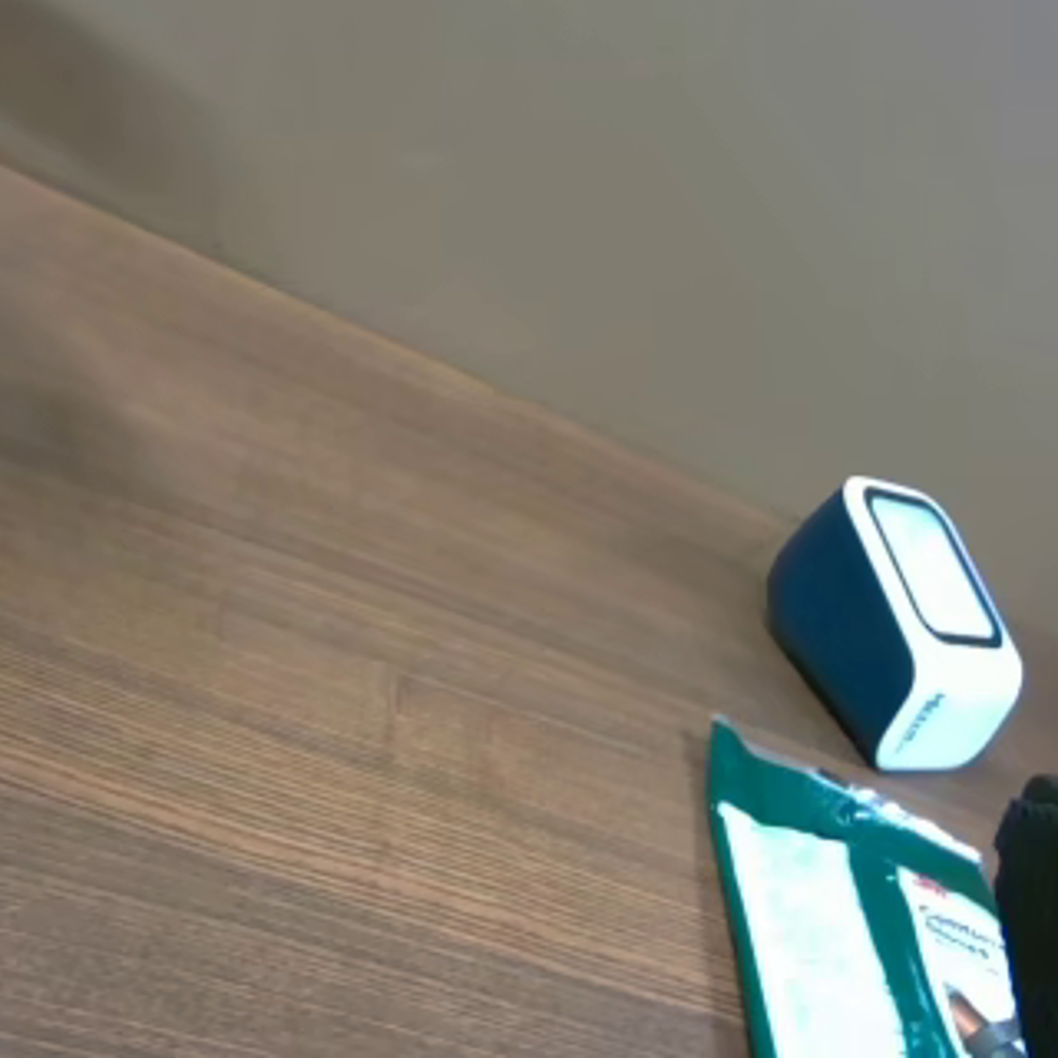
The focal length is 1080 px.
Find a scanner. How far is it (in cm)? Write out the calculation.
Position in the image: (894, 626)
Edges: (813, 513), (987, 745)
Apparent span = sqrt((987 - 813)^2 + (745 - 513)^2) = 290 px
True span ≈ 13.5 cm
Depth = focal length * true span / apparent span = 1080 * 13.5 / 290 = 50.3 cm
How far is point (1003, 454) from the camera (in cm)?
68.0
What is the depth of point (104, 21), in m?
0.536
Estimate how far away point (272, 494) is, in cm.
44.2
